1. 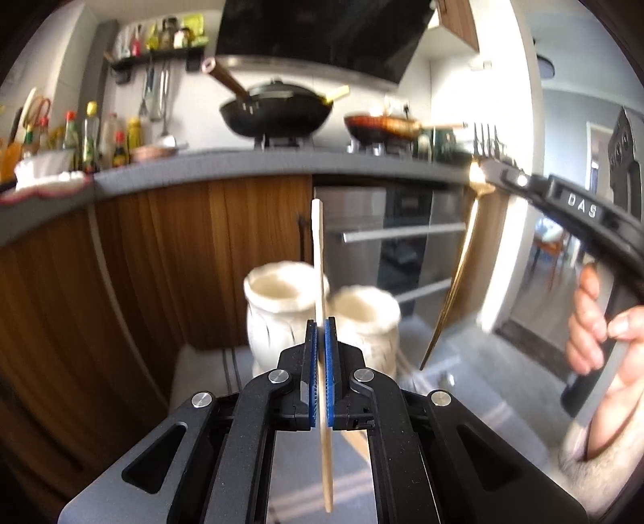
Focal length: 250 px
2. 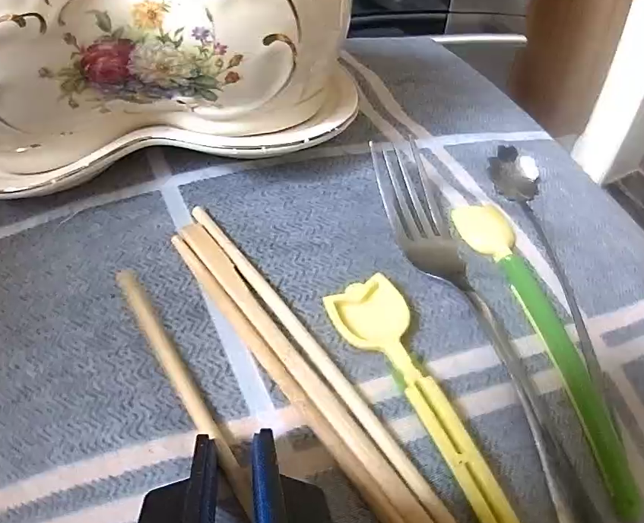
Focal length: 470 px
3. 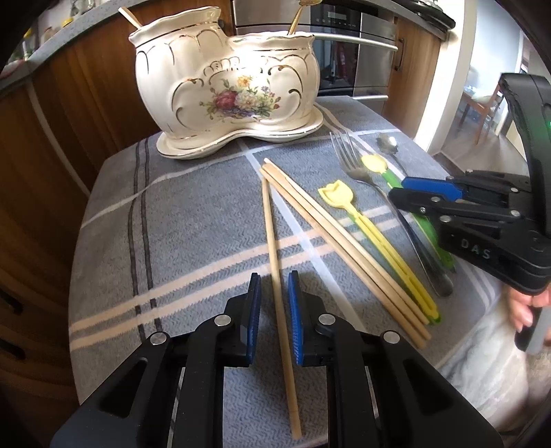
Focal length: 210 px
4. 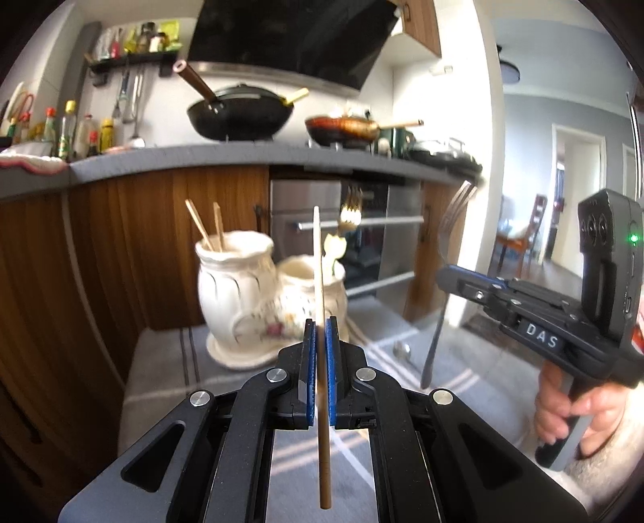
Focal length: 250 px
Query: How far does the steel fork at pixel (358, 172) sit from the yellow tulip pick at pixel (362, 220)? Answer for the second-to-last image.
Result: 63 millimeters
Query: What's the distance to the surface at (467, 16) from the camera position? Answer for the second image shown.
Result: 640 millimeters
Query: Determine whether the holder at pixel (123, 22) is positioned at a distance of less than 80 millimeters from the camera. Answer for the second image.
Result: no
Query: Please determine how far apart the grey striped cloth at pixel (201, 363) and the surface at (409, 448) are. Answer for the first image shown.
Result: 352 millimeters
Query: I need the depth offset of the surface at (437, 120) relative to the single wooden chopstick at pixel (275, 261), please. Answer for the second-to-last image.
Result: 649 millimeters
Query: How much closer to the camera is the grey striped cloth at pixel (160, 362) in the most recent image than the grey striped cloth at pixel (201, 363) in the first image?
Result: 58 millimeters
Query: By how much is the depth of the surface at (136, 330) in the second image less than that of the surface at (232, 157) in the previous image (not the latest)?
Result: 62 millimeters
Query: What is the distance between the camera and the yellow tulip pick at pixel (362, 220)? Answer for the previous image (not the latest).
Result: 149 millimeters
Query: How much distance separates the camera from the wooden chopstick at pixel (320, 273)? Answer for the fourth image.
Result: 152 millimeters
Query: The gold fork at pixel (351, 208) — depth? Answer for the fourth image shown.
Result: 328 millimeters
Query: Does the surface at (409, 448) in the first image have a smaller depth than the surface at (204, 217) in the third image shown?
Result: yes
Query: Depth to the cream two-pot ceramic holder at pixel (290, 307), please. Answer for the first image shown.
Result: 213 millimeters
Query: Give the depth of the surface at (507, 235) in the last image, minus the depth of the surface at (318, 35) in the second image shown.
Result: 1653 millimeters
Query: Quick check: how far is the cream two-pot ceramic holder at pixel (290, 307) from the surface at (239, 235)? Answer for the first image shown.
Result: 318 millimeters
